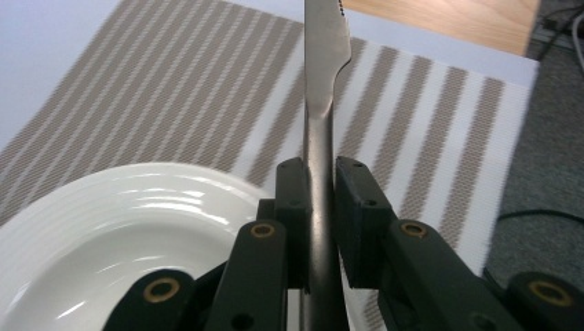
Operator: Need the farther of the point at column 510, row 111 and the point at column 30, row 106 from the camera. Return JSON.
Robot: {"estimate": "point at column 30, row 106"}
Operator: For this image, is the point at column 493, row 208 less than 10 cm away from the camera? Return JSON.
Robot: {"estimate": false}
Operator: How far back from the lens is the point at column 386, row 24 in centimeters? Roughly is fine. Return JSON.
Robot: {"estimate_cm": 21}
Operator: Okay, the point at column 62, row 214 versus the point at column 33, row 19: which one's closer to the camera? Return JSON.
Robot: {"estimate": "point at column 62, row 214"}
